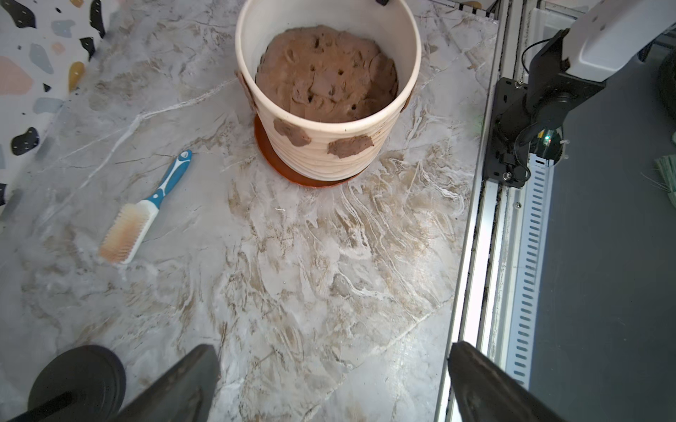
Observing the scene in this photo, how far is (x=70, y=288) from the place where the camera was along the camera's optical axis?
1.128 ft

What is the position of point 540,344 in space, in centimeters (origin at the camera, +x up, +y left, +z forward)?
(-19.5, -31.5, 37.0)

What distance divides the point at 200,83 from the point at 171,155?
0.453 feet

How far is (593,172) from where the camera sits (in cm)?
44.9

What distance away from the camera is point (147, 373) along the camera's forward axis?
12.79 inches

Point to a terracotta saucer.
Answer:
(277,164)

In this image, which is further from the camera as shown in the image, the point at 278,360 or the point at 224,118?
the point at 224,118

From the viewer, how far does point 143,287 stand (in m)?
0.351

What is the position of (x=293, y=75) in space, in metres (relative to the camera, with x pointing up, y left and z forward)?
(0.161, 0.057, 0.309)

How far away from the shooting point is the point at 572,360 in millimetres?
368

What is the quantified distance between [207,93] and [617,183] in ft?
2.488

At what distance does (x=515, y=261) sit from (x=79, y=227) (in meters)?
0.702

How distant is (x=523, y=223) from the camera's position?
415mm

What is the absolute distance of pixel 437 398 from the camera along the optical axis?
343 mm

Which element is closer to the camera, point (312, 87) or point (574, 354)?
point (312, 87)

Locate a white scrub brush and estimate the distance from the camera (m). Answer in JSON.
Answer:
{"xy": [145, 216], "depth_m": 0.353}

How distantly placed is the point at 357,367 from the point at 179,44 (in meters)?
0.612

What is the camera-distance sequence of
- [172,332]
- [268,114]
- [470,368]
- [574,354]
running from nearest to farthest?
[470,368]
[268,114]
[172,332]
[574,354]

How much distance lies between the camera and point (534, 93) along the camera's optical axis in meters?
0.344
